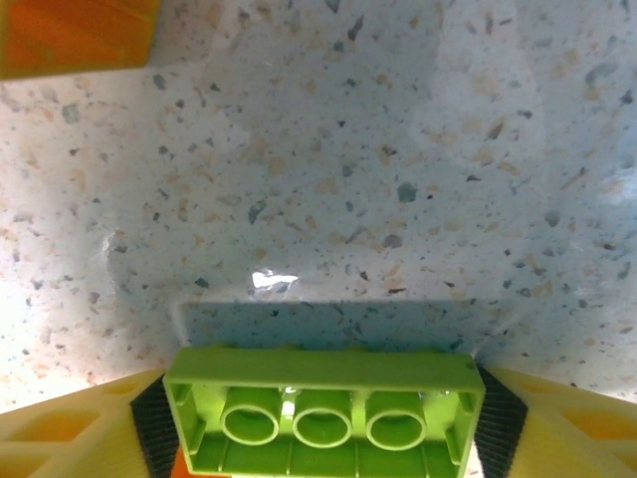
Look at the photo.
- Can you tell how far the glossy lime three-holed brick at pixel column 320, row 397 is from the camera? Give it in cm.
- The camera is 8.2 cm from the glossy lime three-holed brick at pixel column 320, row 397.
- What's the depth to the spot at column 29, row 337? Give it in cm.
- I'd say 9.3 cm.
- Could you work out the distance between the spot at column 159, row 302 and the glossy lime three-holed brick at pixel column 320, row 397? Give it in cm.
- Estimated: 4.1 cm.
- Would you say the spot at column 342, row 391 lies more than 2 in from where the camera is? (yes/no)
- Yes.
